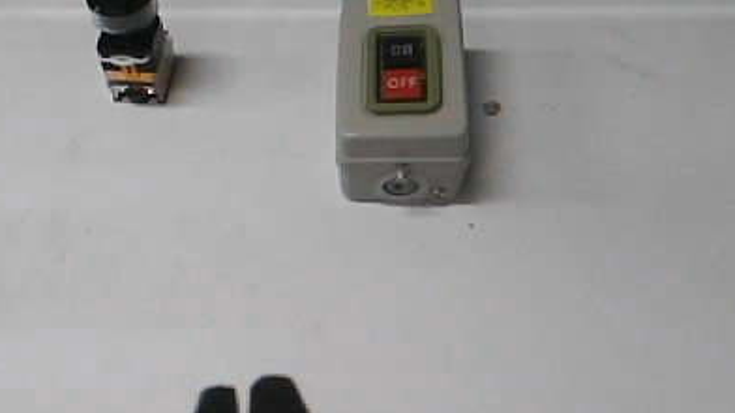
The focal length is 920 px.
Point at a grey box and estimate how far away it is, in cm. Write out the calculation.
Pixel: (402, 128)
Opposite edges: (338, 94), (465, 94)
Apparent size = 465 - 338 = 127 px
Actual size ≈ 5.6 cm
Distance = focal length · actual size / apparent size = 920 · 5.6 / 127 = 40.6 cm
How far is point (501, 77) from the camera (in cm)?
47.9
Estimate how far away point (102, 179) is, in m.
0.467
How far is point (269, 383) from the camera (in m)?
0.112
